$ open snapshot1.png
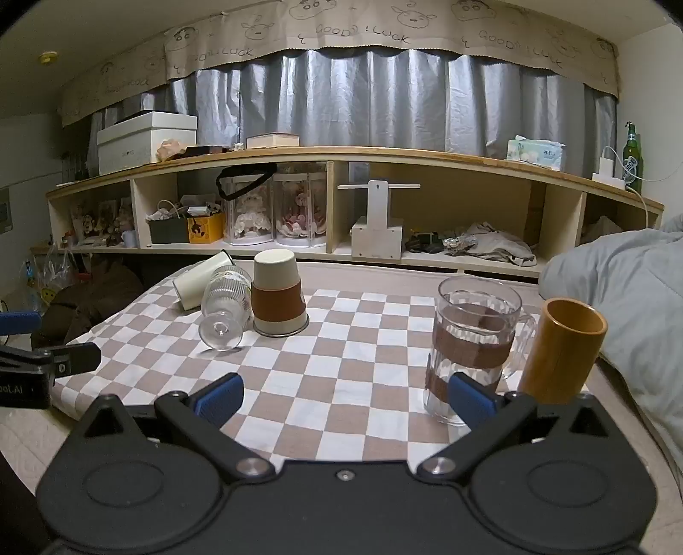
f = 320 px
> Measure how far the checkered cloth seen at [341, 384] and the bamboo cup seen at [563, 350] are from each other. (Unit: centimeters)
23.1 cm
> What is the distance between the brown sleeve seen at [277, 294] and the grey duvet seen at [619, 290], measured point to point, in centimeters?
60.8 cm
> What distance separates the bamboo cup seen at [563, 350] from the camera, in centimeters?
22.5 cm
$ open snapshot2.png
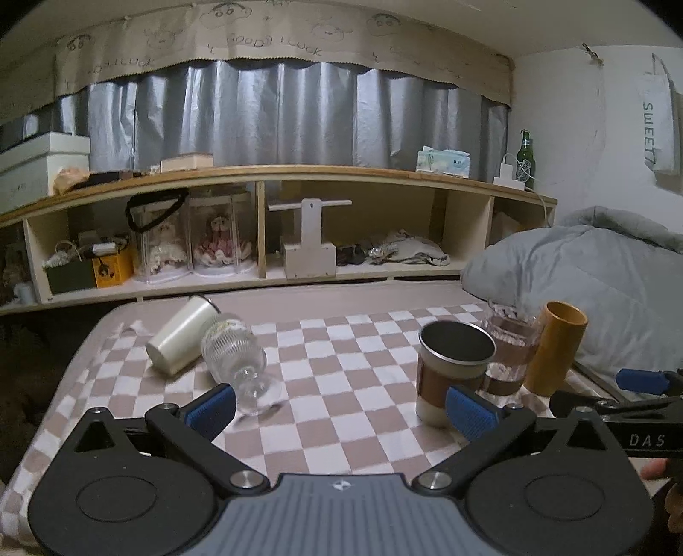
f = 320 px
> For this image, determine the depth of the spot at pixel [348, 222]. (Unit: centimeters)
104.9 cm
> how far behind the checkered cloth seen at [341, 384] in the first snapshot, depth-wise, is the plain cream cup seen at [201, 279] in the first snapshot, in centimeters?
12.9 cm
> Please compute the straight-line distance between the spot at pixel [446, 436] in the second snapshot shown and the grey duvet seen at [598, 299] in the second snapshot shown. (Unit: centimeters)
49.8 cm
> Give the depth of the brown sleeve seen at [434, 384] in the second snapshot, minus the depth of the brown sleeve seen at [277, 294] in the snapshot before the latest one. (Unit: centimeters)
-10.3 cm
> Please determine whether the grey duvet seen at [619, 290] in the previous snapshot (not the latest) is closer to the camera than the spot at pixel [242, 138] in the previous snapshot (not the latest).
yes
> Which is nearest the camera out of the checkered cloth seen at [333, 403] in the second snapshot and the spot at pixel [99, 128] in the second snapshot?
the checkered cloth seen at [333, 403] in the second snapshot
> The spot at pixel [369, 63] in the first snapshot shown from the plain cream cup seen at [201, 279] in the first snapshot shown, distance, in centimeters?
91.9 cm
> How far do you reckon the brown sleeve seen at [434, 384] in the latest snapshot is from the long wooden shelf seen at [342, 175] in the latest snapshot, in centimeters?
60.5 cm
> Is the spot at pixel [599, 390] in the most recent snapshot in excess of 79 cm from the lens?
no
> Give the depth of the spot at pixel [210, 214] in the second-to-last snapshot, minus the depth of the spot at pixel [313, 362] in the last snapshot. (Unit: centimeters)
49.9 cm
